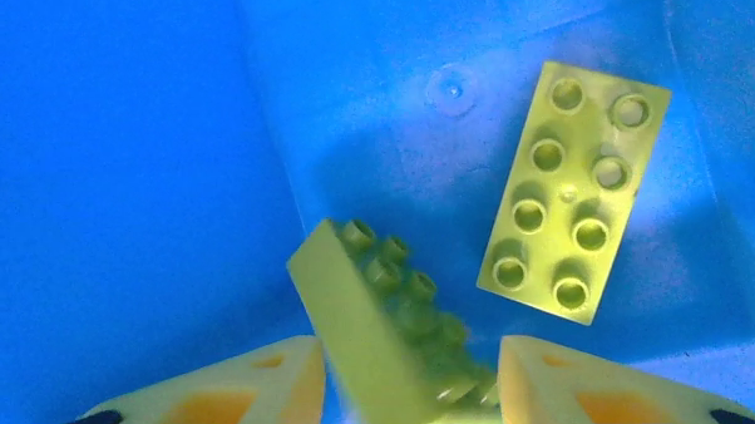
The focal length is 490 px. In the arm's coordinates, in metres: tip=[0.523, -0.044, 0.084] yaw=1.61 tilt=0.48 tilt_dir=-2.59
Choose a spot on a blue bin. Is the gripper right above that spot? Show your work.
Blue bin: pixel (163, 58)
Going straight down, the gripper lands at: (460, 277)
Error right in the picture ~ -0.075 m
Error up in the picture ~ 0.066 m
Picture right, in the arm's axes = (cos(yaw), sin(yaw)) = (cos(1.61), sin(1.61)) = (-0.039, 0.999)
Picture up, in the arm's axes = (-sin(yaw), cos(yaw)) = (-0.999, -0.039)
Move = error right * picture right + error up * picture up = -0.075 * (-0.039, 0.999) + 0.066 * (-0.999, -0.039) = (-0.063, -0.077) m
Target = tip + move = (0.523, -0.044) + (-0.063, -0.077) = (0.460, -0.121) m
Distance to move = sqrt((-0.063)**2 + (-0.077)**2) = 0.099 m
Lined up (within 0.02 m)? 0.099 >= 0.02, so no
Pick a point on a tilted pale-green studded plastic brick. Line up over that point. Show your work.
Tilted pale-green studded plastic brick: pixel (389, 348)
Going straight down, the gripper lands at: (460, 277)
Error right in the picture ~ -0.012 m
Error up in the picture ~ -0.010 m
Picture right, in the arm's axes = (cos(yaw), sin(yaw)) = (cos(1.61), sin(1.61)) = (-0.039, 0.999)
Picture up, in the arm's axes = (-sin(yaw), cos(yaw)) = (-0.999, -0.039)
Move = error right * picture right + error up * picture up = -0.012 * (-0.039, 0.999) + (-0.010) * (-0.999, -0.039) = (0.010, -0.012) m
Target = tip + move = (0.523, -0.044) + (0.010, -0.012) = (0.533, -0.056) m
Distance to move = sqrt(0.010**2 + (-0.012)**2) = 0.016 m
Lined up already (within 0.02 m)? 0.016 < 0.02, so yes
